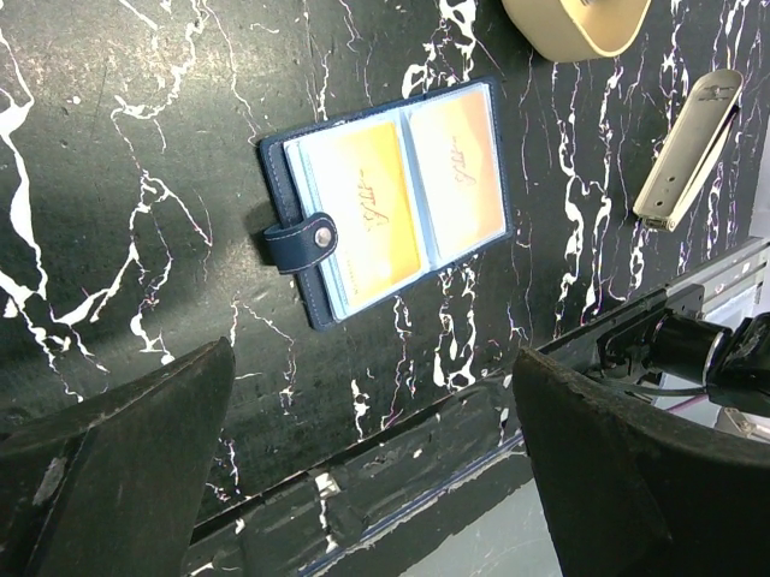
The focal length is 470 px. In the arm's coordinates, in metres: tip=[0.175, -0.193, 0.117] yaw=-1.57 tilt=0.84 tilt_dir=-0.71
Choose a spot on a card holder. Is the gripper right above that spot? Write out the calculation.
Card holder: pixel (391, 191)
Where the gripper would land: (248, 284)
Gap right in the picture ≈ 0.078 m
Gap up in the picture ≈ 0.043 m
Picture right, in the arm's axes = (cos(yaw), sin(yaw)) = (cos(-1.57), sin(-1.57)) = (0.001, -1.000)
Picture up, in the arm's axes = (-sin(yaw), cos(yaw)) = (1.000, 0.001)
Move = gap right * picture right + gap up * picture up = 0.078 * (0.001, -1.000) + 0.043 * (1.000, 0.001) = (0.043, -0.078) m
Goal = tip + move = (0.175, -0.193) + (0.043, -0.078) = (0.218, -0.271) m
Length of the move = sqrt(0.043^2 + (-0.078)^2) = 0.089 m
Lined up (within 0.02 m)? 0.089 >= 0.02, so no
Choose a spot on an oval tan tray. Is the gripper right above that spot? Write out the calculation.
Oval tan tray: pixel (570, 30)
Where the gripper would land: (248, 284)
Gap right in the picture ≈ 0.180 m
Gap up in the picture ≈ 0.131 m
Picture right, in the arm's axes = (cos(yaw), sin(yaw)) = (cos(-1.57), sin(-1.57)) = (0.001, -1.000)
Picture up, in the arm's axes = (-sin(yaw), cos(yaw)) = (1.000, 0.001)
Move = gap right * picture right + gap up * picture up = 0.180 * (0.001, -1.000) + 0.131 * (1.000, 0.001) = (0.131, -0.180) m
Goal = tip + move = (0.175, -0.193) + (0.131, -0.180) = (0.306, -0.373) m
Length of the move = sqrt(0.131^2 + (-0.180)^2) = 0.223 m
Lined up (within 0.02 m)? 0.223 >= 0.02, so no
